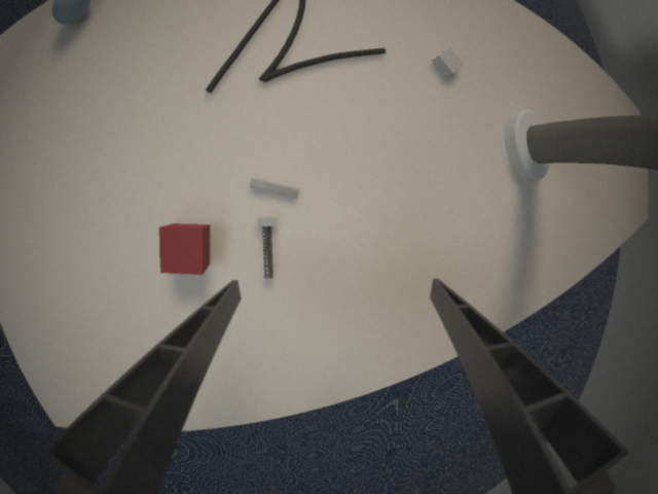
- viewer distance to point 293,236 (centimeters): 21.0
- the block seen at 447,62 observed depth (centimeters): 20.6
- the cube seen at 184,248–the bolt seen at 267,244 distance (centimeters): 6.2
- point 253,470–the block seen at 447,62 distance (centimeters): 188.4
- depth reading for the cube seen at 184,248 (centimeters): 16.0
